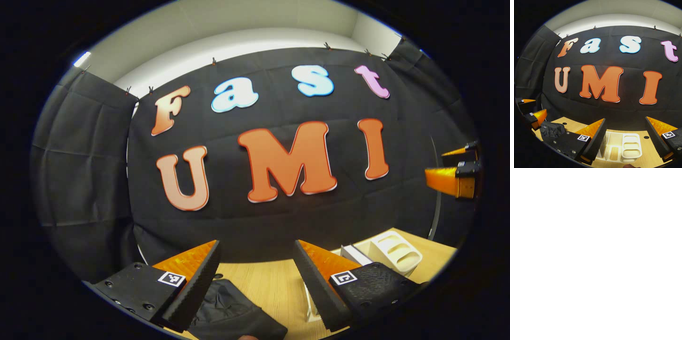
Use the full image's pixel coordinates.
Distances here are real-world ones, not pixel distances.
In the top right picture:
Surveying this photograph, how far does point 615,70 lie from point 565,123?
2.728 ft

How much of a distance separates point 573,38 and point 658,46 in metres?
1.006

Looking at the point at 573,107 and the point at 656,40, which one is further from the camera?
the point at 573,107

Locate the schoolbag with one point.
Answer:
(552, 129)

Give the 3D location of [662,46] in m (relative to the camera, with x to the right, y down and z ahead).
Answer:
(0.540, -0.405, 0.406)

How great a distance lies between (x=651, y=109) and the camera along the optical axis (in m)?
0.474

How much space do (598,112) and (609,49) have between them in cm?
64.7

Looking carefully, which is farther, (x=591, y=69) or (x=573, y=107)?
(x=573, y=107)

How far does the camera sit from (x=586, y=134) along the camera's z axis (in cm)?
8.3

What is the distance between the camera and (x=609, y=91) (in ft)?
1.894

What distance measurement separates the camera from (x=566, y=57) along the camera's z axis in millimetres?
763

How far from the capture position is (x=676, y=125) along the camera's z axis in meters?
0.337

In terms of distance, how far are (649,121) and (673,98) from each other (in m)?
0.621

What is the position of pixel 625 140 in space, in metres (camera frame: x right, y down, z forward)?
(0.117, 0.364, 0.293)

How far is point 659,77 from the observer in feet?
1.417

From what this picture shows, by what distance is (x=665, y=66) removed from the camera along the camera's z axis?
408 mm

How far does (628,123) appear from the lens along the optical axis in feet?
1.862

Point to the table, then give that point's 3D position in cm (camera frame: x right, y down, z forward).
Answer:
(570, 124), at (-35.1, 49.4, 69.0)

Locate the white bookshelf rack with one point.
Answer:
[631,145]
